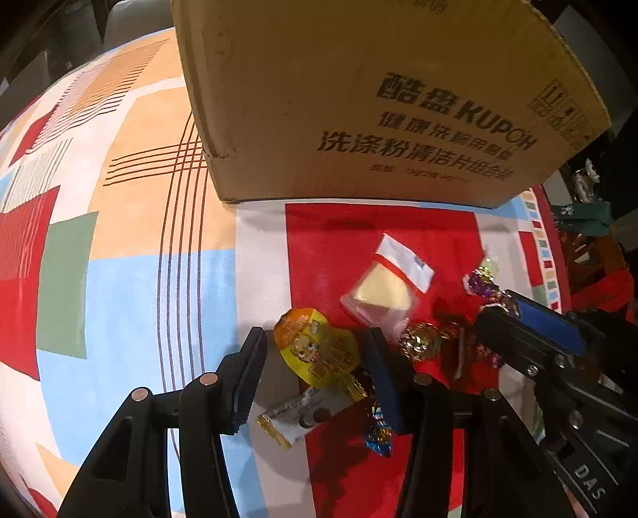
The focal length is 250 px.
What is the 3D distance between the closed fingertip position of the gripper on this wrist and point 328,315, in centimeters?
1.3

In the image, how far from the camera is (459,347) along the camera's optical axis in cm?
12.8

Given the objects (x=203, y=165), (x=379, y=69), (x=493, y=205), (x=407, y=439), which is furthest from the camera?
(x=493, y=205)

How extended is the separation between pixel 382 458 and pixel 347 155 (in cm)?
17.5

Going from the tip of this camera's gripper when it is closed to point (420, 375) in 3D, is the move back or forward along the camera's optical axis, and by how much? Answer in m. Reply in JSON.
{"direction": "back", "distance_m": 0.053}

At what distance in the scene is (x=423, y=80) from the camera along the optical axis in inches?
2.38

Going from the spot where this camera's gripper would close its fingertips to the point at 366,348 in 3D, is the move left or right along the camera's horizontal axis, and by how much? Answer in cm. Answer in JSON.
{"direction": "right", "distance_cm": 2.5}

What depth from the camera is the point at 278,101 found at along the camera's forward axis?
70 mm

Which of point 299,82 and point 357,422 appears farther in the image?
point 357,422

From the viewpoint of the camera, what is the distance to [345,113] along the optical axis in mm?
79

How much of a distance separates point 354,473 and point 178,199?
0.208 metres

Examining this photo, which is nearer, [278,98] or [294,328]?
[278,98]

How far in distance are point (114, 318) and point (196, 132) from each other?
0.145 meters

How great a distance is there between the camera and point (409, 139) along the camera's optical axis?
0.095m

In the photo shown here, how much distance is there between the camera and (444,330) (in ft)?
0.446

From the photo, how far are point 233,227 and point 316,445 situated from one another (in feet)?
0.448

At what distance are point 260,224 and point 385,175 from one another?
0.254ft

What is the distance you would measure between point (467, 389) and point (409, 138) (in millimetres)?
166

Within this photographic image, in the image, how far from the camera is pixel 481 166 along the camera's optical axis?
0.112 metres

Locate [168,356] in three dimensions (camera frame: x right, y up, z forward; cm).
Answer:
(-8.2, -4.8, 11.4)

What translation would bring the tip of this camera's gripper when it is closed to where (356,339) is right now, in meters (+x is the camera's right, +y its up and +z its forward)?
(0.023, -0.004, 0.002)

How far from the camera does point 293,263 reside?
13.9 centimetres

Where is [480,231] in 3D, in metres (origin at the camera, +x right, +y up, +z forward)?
(0.139, 0.033, 0.172)

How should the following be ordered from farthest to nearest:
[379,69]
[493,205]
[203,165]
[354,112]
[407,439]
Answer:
[493,205], [203,165], [407,439], [354,112], [379,69]

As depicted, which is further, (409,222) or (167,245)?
(409,222)

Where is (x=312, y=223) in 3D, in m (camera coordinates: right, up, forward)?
(-0.002, 0.029, 0.147)

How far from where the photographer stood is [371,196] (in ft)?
0.496
